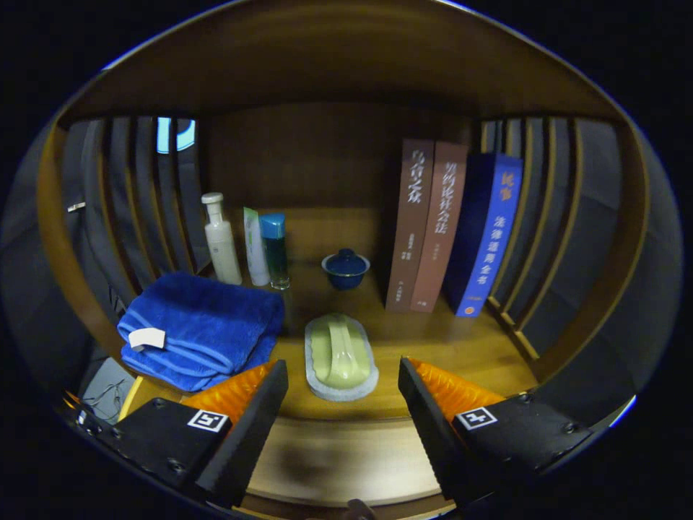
Prompt: Seen from the camera, which is farther off, the small round blue lidded cup or the spot at (382, 277)? Reply in plain English.
Response: Looking at the small round blue lidded cup and the spot at (382, 277), the one further back is the spot at (382, 277).

Prompt: How far is the spot at (207, 295) located from the spot at (193, 343)? In centimeters, please. Round it. Reply in plain English.
Response: The estimated distance from the spot at (193, 343) to the spot at (207, 295) is 8 cm.

Prompt: i need the depth for the soft folded blue towel
In centimeters, please. Round it. Reply in plain English.
Response: Relative to the camera, the soft folded blue towel sits at a depth of 21 cm.

